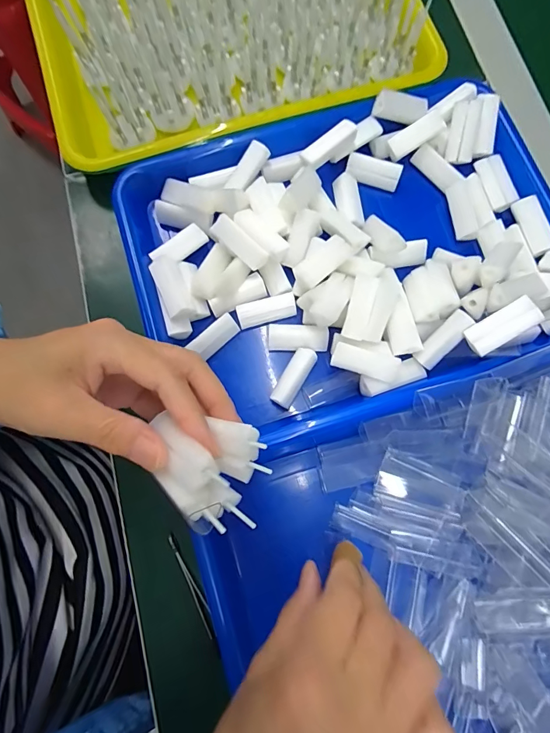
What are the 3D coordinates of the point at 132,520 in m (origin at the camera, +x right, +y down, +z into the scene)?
(-0.104, 0.112, 0.291)

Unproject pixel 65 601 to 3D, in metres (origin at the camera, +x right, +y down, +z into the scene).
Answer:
(-0.158, 0.177, 0.301)

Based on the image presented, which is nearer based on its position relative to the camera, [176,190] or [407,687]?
[407,687]

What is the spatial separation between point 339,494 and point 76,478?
0.235 meters

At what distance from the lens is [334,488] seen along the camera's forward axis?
0.290 m

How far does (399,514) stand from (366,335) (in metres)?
0.126

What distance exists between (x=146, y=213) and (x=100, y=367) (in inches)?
7.10

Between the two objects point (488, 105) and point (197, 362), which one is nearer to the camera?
point (197, 362)

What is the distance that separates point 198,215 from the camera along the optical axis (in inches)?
12.70

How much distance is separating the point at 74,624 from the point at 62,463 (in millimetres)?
128

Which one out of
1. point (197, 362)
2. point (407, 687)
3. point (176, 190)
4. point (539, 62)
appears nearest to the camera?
point (407, 687)

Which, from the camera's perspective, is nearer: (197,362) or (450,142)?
(197,362)

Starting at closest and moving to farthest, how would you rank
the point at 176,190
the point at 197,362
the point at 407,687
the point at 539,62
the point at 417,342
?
the point at 407,687
the point at 197,362
the point at 417,342
the point at 176,190
the point at 539,62

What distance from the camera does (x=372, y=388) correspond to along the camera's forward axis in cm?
28.3

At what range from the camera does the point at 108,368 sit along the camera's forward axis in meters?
0.210

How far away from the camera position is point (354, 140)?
329 mm

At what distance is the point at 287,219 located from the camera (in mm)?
312

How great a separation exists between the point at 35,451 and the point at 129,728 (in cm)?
21.8

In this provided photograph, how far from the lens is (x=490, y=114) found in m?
0.325

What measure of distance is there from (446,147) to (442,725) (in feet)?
1.261

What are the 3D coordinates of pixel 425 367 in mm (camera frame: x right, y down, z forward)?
(109, 1, 291)

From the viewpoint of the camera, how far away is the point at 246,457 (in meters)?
0.220

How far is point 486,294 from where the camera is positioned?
28.1cm
